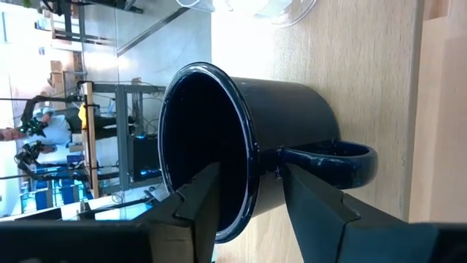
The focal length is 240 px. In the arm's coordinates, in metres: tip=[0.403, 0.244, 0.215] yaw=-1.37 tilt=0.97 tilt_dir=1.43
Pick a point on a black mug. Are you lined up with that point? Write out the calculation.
Black mug: at (284, 124)
Going straight down, the gripper lands at: (257, 174)
Offset right in the image ≈ -0.001 m
Offset up in the image ≈ 0.023 m
Image right, in the arm's axes = (cos(yaw), sin(yaw)) = (cos(-1.37), sin(-1.37)) = (0.199, -0.980)
Image up, in the arm's axes = (-sin(yaw), cos(yaw)) = (0.980, 0.199)
Move = offset right × image right + offset up × image up = -0.001 × (0.199, -0.980) + 0.023 × (0.980, 0.199) = (0.022, 0.006) m
Target = tip + move = (0.403, 0.244) + (0.022, 0.006) = (0.425, 0.250) m
Length of the move = √(0.022² + 0.006²) = 0.023 m
Lined up (within 0.02 m)? 0.023 ≥ 0.02, so no
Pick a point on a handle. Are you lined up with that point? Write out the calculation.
Handle: at (350, 161)
Going straight down, the gripper lands at: (257, 174)
Offset right in the image ≈ 0.031 m
Offset up in the image ≈ 0.008 m
Image right, in the arm's axes = (cos(yaw), sin(yaw)) = (cos(-1.37), sin(-1.37)) = (0.199, -0.980)
Image up, in the arm's axes = (-sin(yaw), cos(yaw)) = (0.980, 0.199)
Move = offset right × image right + offset up × image up = 0.031 × (0.199, -0.980) + 0.008 × (0.980, 0.199) = (0.014, -0.029) m
Target = tip + move = (0.403, 0.244) + (0.014, -0.029) = (0.417, 0.215) m
Length of the move = √(0.014² + (-0.029)²) = 0.032 m
Lined up (within 0.02 m)? 0.032 ≥ 0.02, so no
